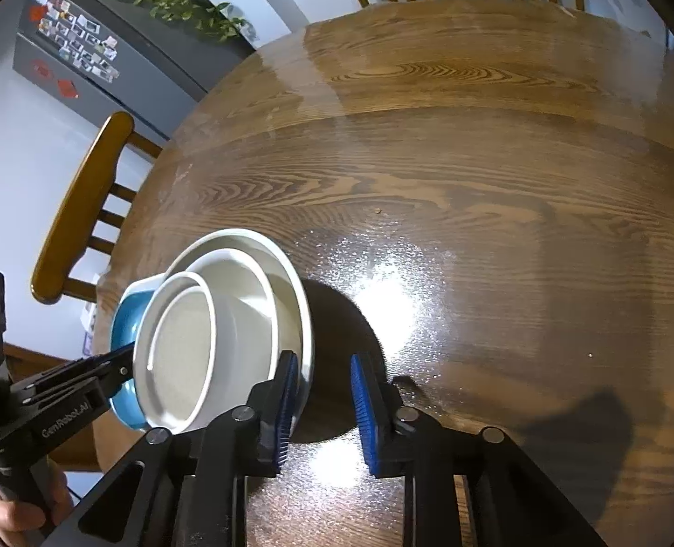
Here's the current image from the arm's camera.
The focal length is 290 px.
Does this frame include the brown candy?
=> no
